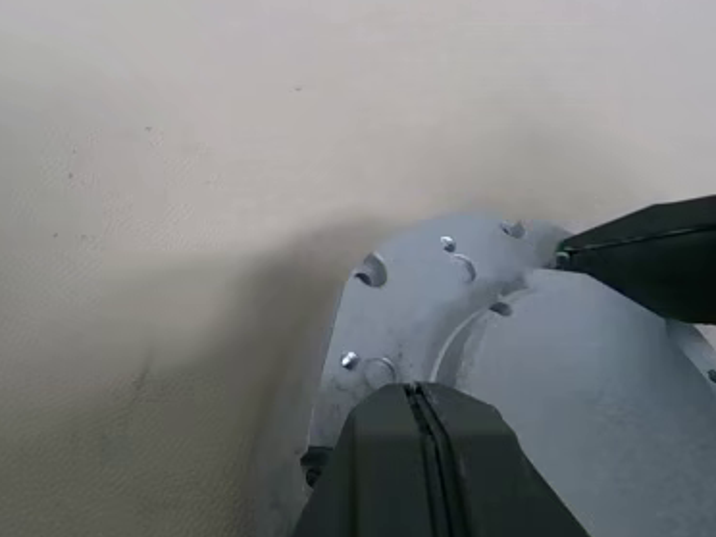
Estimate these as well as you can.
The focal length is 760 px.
is the surface at 22,395 closer than 20 centimetres to the camera
A: Yes B: No
A: Yes
Give the depth of the surface at 70,310 relative to the camera.
A: 13 centimetres B: 7 centimetres
A: 13 centimetres
What's the depth of the surface at 437,503 in this frame?
A: 7 centimetres B: 5 centimetres C: 2 centimetres D: 3 centimetres
A: 7 centimetres
I want to know how far the surface at 670,255 is from the camera.
A: 8 centimetres B: 13 centimetres
B: 13 centimetres
How far is the surface at 670,255 to the surface at 434,305?
A: 4 centimetres B: 9 centimetres
A: 4 centimetres
